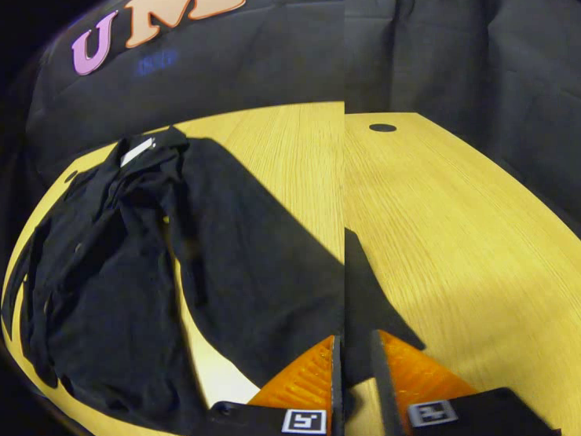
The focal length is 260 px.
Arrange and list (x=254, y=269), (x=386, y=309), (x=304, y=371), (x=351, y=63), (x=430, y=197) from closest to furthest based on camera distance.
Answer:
(x=304, y=371), (x=386, y=309), (x=254, y=269), (x=430, y=197), (x=351, y=63)

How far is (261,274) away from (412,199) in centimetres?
17.5

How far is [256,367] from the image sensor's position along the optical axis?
0.13 meters

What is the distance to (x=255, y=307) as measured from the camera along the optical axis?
6.59 inches

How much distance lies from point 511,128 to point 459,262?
2.349 ft

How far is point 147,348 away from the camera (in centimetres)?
15.3

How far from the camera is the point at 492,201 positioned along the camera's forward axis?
22.9cm

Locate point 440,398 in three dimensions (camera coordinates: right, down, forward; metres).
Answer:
(0.051, 0.073, 0.059)

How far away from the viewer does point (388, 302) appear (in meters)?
0.16

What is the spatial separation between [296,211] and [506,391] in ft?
0.74

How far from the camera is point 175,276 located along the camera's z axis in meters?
0.21

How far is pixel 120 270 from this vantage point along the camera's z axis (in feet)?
0.69

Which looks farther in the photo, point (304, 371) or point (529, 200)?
point (529, 200)

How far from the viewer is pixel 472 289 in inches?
5.92

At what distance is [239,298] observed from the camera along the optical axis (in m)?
0.18

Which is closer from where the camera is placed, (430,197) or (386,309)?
(386,309)

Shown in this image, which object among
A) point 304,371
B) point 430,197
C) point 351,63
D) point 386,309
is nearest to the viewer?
point 304,371

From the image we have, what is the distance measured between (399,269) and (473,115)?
72.4 centimetres

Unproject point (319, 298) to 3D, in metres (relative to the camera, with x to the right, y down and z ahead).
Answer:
(0.019, 0.060, 0.164)

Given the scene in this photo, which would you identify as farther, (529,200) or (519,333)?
(529,200)

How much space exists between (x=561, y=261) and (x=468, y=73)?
0.67 metres

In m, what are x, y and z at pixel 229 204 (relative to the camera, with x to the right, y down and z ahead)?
(-0.062, -0.017, 0.258)

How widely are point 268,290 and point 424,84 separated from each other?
2.262 ft
